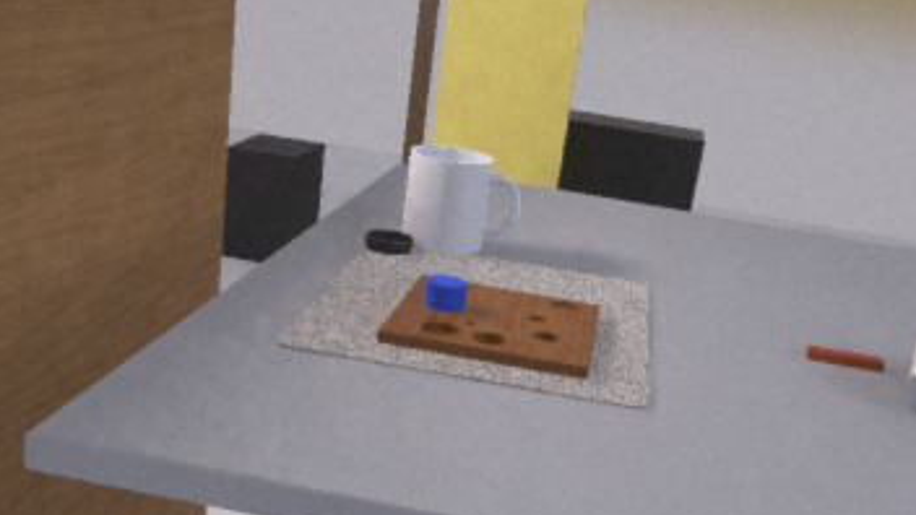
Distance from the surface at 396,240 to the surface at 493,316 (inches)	10.2 inches
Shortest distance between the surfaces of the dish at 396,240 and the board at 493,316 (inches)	3.8 inches
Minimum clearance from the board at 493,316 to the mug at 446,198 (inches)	4.8 inches
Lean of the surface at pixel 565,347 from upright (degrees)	88°
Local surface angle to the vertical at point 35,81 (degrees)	0°
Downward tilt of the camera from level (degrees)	15°
